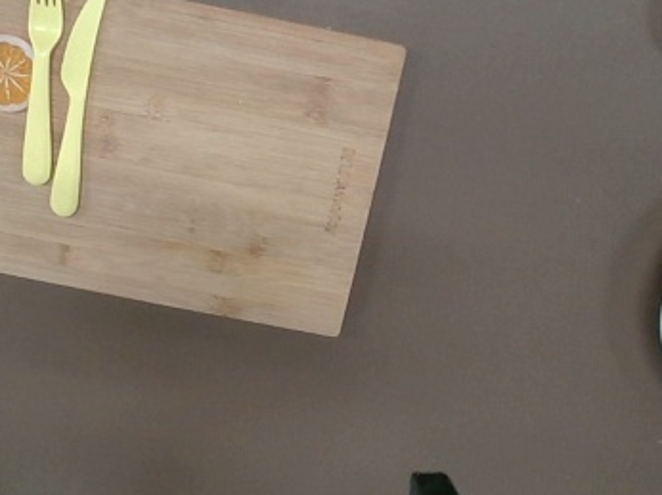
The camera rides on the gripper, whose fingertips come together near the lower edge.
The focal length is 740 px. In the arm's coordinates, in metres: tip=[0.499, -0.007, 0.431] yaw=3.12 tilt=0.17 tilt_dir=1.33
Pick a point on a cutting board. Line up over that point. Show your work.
Cutting board: pixel (236, 125)
Spot straight below the gripper: (246, 150)
Gap right in the image ≈ -0.008 m
Gap up in the image ≈ 0.020 m
Image right, in the arm's axes = (cos(yaw), sin(yaw)) = (cos(3.12), sin(3.12)) = (-1.000, 0.022)
Image up, in the arm's axes = (-sin(yaw), cos(yaw)) = (-0.022, -1.000)
Move = gap right * image right + gap up * image up = -0.008 * (-1.000, 0.022) + 0.020 * (-0.022, -1.000) = (0.008, -0.020) m
Target = tip + move = (0.499, -0.007) + (0.008, -0.020) = (0.507, -0.027) m
Distance to move = sqrt(0.008^2 + (-0.020)^2) = 0.022 m
Lined up before moving (within 0.02 m)? 0.022 >= 0.02, so no
